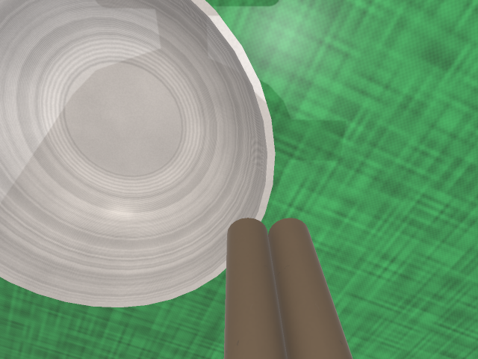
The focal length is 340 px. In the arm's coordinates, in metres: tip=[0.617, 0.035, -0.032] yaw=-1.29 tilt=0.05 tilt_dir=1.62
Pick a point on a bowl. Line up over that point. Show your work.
Bowl: pixel (125, 147)
Going straight down, the gripper lands at: (261, 158)
Gap right in the picture ≈ -0.076 m
Gap up in the picture ≈ -0.014 m, after correcting for the viewing angle (in raw pixels, the point is above the landing spot)
Picture right, in the arm's axes = (cos(yaw), sin(yaw)) = (cos(-1.29), sin(-1.29)) = (0.277, -0.961)
Picture up, in the arm's axes = (-sin(yaw), cos(yaw)) = (0.961, 0.277)
Move = gap right × picture right + gap up × picture up = -0.076 × (0.277, -0.961) + (-0.014) × (0.961, 0.277) = (-0.035, 0.069) m
New position = tip + move = (0.617, 0.035) + (-0.035, 0.069) = (0.582, 0.104) m
Distance to move = √((-0.035)² + 0.069²) = 0.077 m
Lined up already (within 0.02 m)? 0.077 ≥ 0.02, so no
